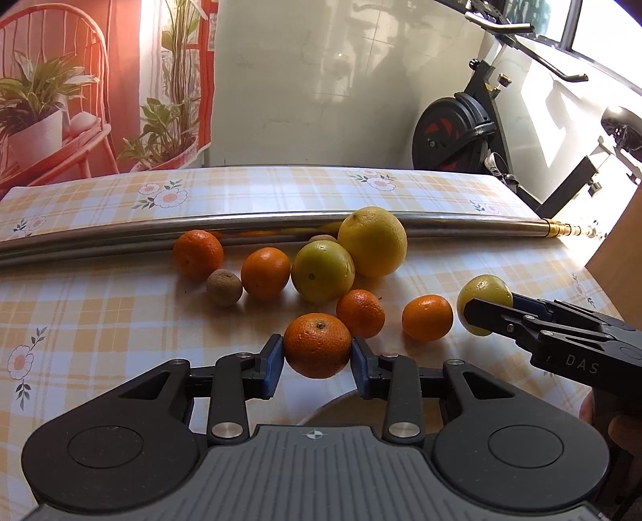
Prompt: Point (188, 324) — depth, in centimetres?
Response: Point (188, 324) sits about 20 centimeters away.

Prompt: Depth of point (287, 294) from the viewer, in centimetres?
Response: Looks like 23 centimeters.

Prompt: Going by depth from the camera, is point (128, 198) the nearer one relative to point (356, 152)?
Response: yes

